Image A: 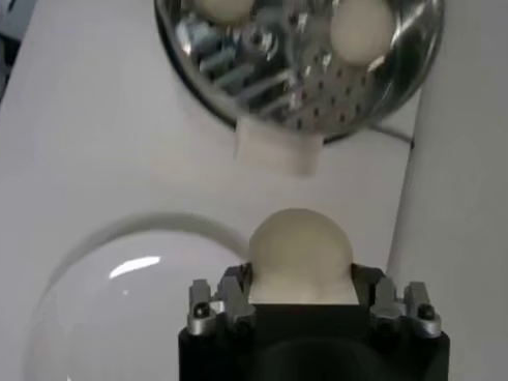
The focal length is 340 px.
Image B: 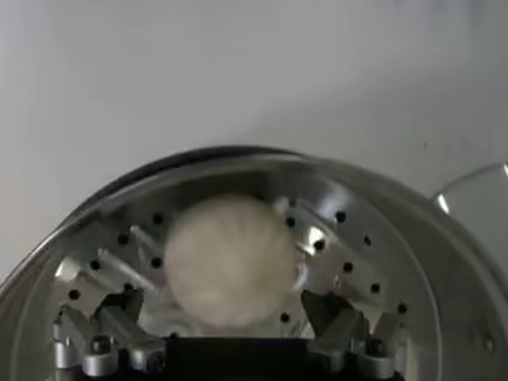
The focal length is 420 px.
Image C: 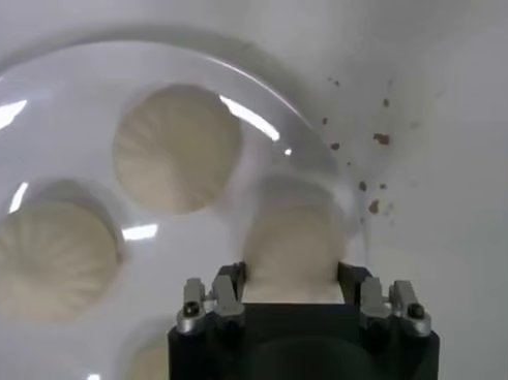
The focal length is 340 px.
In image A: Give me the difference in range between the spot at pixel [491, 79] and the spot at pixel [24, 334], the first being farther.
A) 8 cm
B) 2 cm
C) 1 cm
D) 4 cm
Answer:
A
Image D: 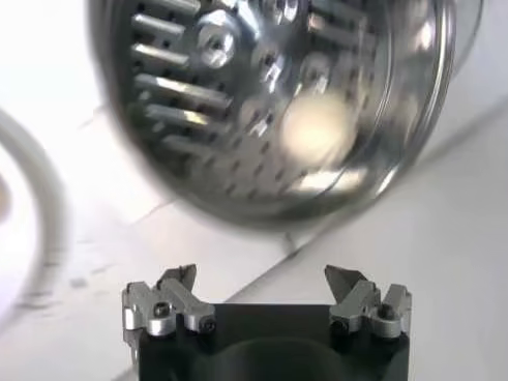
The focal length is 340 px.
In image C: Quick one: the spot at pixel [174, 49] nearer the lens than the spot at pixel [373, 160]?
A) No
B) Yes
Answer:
B
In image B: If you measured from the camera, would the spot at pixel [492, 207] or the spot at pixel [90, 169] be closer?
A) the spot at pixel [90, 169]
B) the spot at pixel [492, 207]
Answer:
A
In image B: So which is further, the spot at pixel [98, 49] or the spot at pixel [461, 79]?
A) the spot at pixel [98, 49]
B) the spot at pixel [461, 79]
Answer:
B
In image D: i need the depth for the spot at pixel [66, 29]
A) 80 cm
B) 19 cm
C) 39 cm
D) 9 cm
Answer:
C
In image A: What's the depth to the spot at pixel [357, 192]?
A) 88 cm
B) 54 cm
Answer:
B
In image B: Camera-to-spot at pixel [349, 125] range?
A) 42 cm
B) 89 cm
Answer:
A
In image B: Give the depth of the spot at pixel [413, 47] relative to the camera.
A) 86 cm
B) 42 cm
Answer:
B
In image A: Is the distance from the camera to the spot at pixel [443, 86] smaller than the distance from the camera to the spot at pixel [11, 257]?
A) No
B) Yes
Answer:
A
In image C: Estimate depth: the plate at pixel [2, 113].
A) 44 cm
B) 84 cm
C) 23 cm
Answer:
C
